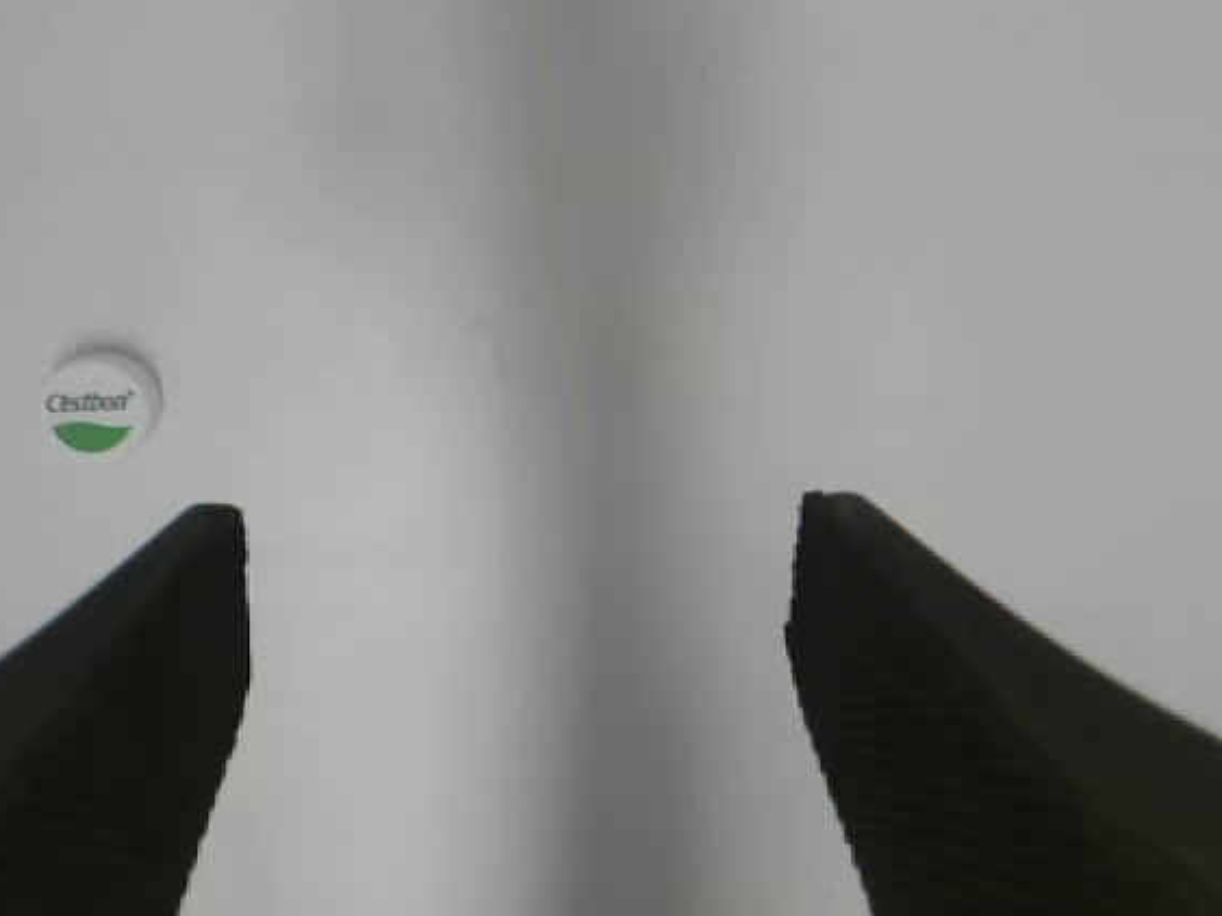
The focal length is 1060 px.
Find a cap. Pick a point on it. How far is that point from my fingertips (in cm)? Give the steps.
Where the fingertips would meet: at (522, 579), depth ~ 12.1 cm
Cap: at (103, 402), depth ~ 29.8 cm
Forward = object depth - fingertip depth = 29.8 - 12.1 = 17.7 cm
Right of the fingertips ~ -11.8 cm
Down from the fingertips ~ -1.2 cm
Straight-line distance = sqrt(forward**2 + right**2 + down**2) = sqrt(17.7**2 + (-11.8)**2 + (-1.2)**2) = 21.3 cm
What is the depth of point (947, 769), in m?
0.084
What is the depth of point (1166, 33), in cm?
29.6
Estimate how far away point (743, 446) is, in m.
0.311
